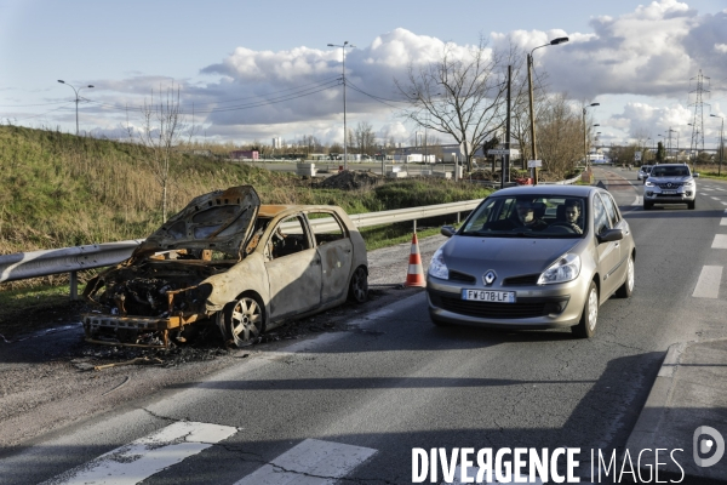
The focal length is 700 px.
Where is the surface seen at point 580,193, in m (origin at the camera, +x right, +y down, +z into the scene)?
(2.64, -0.60, 8.45)

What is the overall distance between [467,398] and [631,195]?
1447 inches

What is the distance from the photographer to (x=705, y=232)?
1827cm

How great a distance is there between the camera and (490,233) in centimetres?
807

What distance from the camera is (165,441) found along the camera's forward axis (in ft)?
15.1

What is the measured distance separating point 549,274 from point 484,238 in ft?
3.60

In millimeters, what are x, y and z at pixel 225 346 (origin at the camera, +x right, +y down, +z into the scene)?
(-1376, 1036, 6961)

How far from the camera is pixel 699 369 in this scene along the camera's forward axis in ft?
19.4

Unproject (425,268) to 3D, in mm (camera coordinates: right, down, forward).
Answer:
(1147, 479, 12789)

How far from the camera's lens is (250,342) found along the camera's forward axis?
7.12 m

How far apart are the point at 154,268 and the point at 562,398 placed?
426 cm

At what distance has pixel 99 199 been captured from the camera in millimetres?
18578

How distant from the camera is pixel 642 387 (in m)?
5.70

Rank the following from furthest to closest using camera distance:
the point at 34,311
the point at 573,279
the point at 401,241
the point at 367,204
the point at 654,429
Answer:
the point at 367,204, the point at 401,241, the point at 34,311, the point at 573,279, the point at 654,429

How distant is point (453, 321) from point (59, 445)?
402 centimetres

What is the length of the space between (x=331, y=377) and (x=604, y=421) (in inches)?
89.3

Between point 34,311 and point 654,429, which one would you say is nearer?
point 654,429

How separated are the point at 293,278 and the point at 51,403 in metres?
3.02

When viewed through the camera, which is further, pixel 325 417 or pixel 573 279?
pixel 573 279

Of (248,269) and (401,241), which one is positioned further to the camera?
(401,241)

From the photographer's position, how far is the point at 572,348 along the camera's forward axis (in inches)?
275

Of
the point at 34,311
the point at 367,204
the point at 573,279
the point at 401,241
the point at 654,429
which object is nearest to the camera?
the point at 654,429

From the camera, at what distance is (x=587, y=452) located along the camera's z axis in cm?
441
